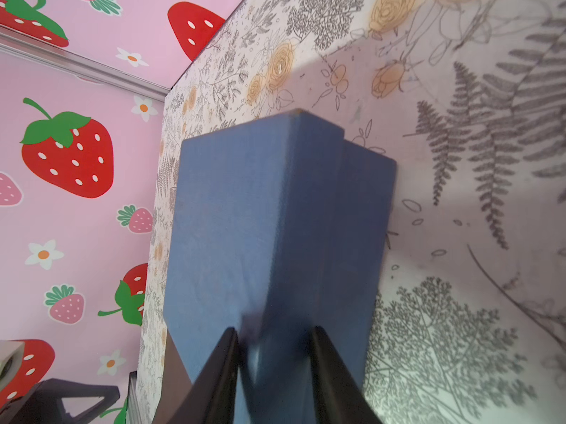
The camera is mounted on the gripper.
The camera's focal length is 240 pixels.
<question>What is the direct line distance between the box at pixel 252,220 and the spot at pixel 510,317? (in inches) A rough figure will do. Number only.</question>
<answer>4</answer>
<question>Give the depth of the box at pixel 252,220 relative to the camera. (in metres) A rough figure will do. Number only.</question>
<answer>0.09</answer>
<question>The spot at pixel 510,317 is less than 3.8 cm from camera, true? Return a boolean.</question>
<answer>false</answer>
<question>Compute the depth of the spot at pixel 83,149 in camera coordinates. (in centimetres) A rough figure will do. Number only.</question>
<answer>55</answer>
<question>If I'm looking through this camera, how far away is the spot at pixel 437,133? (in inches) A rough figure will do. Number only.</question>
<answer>5</answer>
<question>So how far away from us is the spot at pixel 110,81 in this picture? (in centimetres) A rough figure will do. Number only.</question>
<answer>55</answer>
